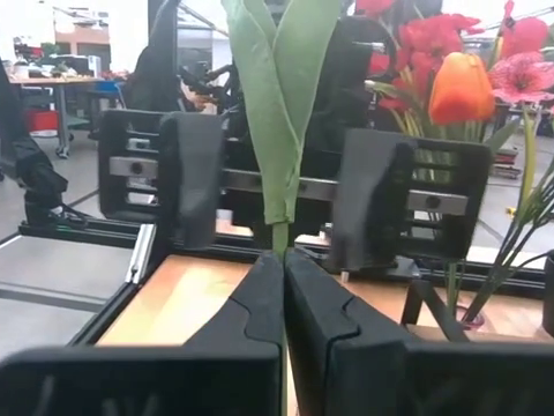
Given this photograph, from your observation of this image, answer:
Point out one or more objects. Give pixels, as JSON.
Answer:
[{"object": "green stalk", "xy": [276, 80]}]

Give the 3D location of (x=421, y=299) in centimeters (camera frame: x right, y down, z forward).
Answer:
(9.2, 5.9, 24.8)

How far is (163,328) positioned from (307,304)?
1.373 feet

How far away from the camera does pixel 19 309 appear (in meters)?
1.625

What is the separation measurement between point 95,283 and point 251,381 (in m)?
2.121

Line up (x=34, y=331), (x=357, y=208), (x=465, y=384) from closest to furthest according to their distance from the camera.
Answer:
(x=465, y=384) < (x=357, y=208) < (x=34, y=331)

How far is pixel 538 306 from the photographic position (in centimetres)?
57.9

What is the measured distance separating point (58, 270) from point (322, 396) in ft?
7.487

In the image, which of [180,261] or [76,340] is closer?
[76,340]

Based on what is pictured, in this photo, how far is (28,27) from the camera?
11.900ft

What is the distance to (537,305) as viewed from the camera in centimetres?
57.9

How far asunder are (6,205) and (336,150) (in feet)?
11.130

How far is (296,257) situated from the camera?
98mm

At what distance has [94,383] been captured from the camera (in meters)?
0.033

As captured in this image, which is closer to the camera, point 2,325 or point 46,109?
point 2,325

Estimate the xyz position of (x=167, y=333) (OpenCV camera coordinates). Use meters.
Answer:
(-0.130, 0.149, 0.437)

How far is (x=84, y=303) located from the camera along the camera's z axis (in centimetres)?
171.7

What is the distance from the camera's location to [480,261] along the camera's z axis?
0.664m
